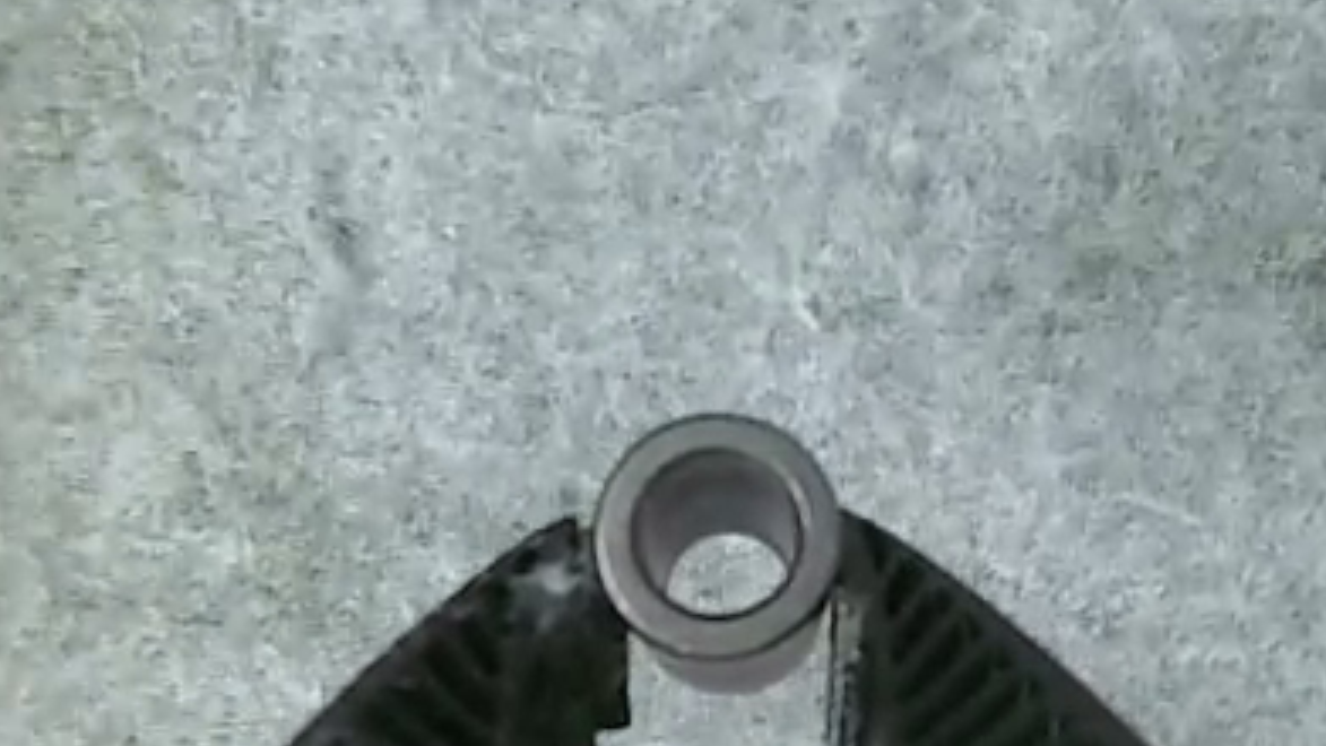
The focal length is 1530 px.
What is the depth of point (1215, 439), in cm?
21.2
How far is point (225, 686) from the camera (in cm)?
20.1
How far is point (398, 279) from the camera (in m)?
0.19
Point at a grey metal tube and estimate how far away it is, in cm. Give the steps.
Position in the image: (720, 479)
Edge pixels: (628, 450), (812, 634)
Size in pixels = √((812 − 628)² + (634 − 450)²) = 260 px
Physical size ≈ 2.0 cm
Distance = focal length × physical size ÷ size in pixels = 1530 × 2.0 ÷ 260 = 11.8 cm
